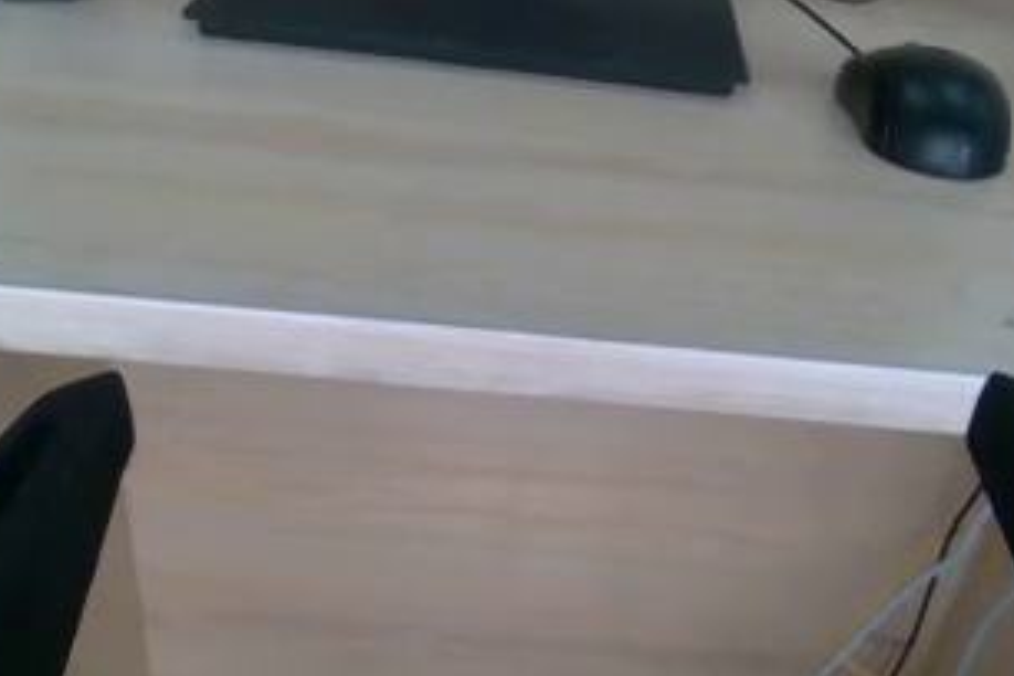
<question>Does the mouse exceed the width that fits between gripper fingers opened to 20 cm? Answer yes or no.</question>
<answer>No.</answer>
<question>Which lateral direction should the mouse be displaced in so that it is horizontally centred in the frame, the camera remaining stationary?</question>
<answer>Left.</answer>
